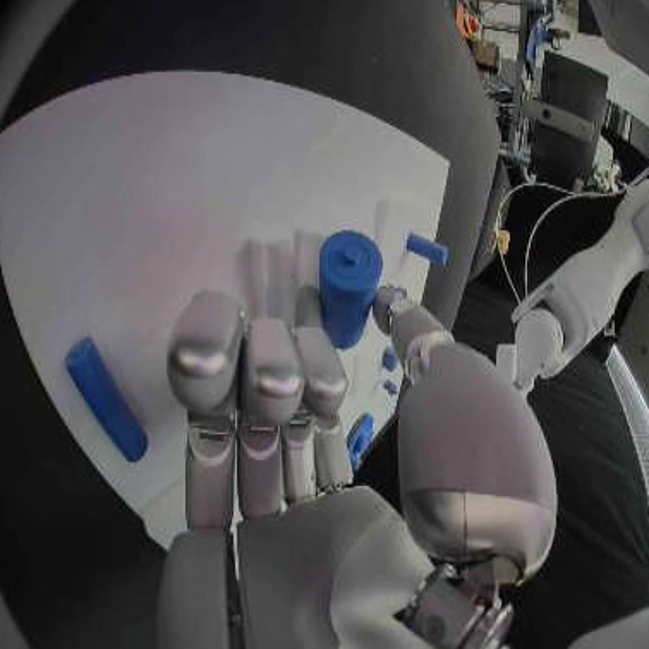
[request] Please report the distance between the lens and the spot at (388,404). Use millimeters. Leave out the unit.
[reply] 395
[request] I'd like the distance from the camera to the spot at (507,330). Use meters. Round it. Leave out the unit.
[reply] 1.59
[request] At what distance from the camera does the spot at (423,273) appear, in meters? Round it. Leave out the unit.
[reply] 0.31
